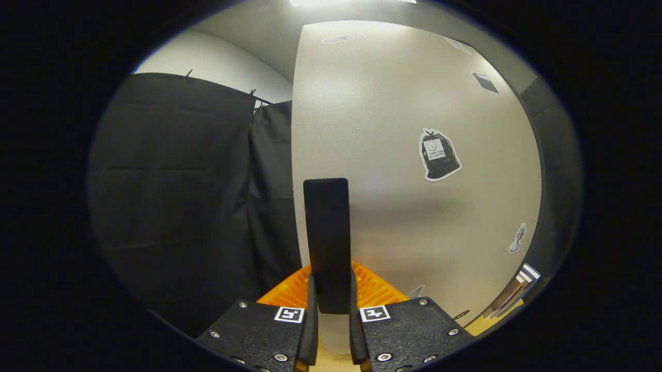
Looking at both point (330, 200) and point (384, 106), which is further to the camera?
point (384, 106)

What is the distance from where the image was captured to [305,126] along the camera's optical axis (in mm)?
167

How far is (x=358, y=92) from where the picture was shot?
0.151m

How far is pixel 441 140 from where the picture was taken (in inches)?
5.26

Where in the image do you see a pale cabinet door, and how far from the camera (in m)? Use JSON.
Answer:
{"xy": [414, 128], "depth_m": 0.140}

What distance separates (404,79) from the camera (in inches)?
5.31

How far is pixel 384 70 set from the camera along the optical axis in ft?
0.457

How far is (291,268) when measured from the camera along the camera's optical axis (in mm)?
1047

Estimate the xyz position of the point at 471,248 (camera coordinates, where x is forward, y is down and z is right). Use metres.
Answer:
(0.132, 0.071, 0.151)

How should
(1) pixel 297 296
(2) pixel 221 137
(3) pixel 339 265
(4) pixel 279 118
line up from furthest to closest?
1. (4) pixel 279 118
2. (2) pixel 221 137
3. (3) pixel 339 265
4. (1) pixel 297 296

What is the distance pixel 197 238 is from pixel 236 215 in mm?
333

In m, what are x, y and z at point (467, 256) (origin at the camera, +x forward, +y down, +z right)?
(0.134, 0.081, 0.147)

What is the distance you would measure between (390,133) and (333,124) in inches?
2.26

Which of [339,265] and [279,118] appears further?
[279,118]

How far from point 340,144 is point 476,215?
6.53 inches

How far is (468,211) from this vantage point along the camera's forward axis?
132 mm

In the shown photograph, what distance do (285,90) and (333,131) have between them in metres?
2.773

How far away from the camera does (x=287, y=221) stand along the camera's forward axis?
1098 millimetres
